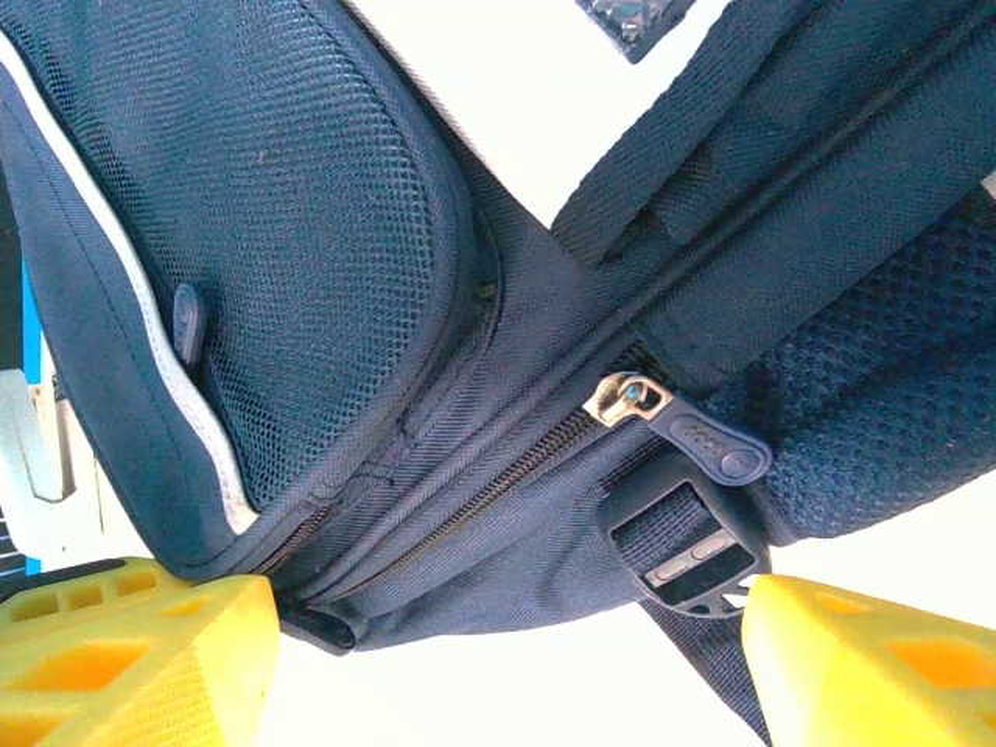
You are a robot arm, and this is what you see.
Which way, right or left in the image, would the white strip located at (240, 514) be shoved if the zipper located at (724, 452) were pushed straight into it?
Left.
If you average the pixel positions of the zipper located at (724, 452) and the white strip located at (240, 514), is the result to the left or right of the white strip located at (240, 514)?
Right.
